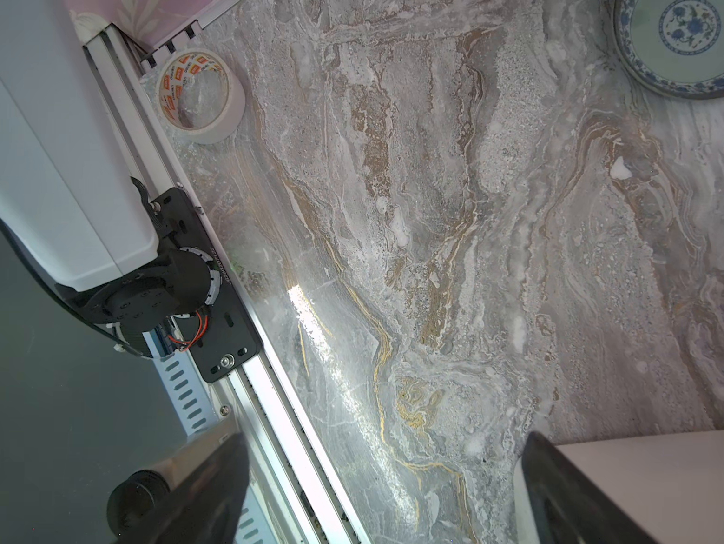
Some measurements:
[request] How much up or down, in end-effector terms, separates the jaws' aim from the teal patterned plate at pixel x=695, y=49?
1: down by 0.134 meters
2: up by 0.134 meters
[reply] 2
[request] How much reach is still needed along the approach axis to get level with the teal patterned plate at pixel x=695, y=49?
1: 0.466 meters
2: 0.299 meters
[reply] 2
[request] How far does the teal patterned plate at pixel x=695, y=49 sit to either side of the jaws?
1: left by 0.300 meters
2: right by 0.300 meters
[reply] 2
